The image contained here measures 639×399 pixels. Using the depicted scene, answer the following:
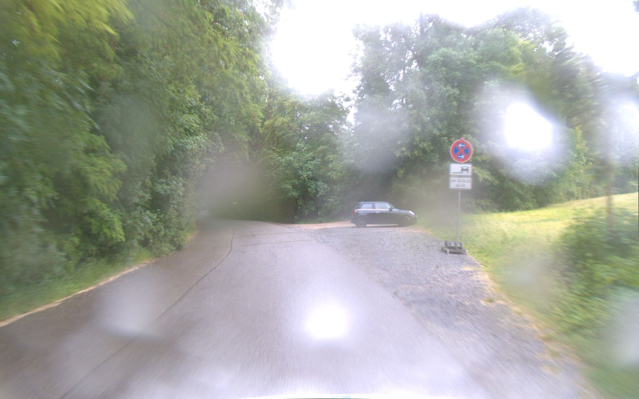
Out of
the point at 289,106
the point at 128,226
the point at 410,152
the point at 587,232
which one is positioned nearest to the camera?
the point at 587,232

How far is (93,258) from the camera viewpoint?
1266 centimetres

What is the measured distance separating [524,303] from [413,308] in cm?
180

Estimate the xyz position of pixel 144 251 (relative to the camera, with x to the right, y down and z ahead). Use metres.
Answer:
(-5.39, 1.57, 16.13)

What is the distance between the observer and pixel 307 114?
46223mm

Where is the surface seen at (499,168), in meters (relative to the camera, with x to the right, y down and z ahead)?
(12.03, -1.81, 37.01)

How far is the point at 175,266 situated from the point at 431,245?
25.4ft

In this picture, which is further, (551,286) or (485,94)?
(485,94)

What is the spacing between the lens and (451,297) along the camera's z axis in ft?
27.9

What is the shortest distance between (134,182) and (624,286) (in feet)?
36.9

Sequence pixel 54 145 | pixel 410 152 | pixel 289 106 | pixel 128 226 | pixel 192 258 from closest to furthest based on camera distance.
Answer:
pixel 54 145 → pixel 128 226 → pixel 192 258 → pixel 410 152 → pixel 289 106

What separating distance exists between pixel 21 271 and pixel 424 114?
97.4 ft

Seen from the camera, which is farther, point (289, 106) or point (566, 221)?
point (289, 106)

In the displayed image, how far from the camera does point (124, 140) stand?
14097 mm

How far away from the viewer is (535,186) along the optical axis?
136 feet

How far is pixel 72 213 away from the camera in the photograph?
12.5 m

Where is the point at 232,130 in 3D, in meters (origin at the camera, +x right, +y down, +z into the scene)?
(-6.29, -4.30, 36.76)

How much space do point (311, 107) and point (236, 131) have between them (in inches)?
478

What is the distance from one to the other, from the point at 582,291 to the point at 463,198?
28298mm

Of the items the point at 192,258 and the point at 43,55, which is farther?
the point at 192,258

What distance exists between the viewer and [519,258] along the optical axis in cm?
1082

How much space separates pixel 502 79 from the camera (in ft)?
128

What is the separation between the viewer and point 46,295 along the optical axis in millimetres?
9473
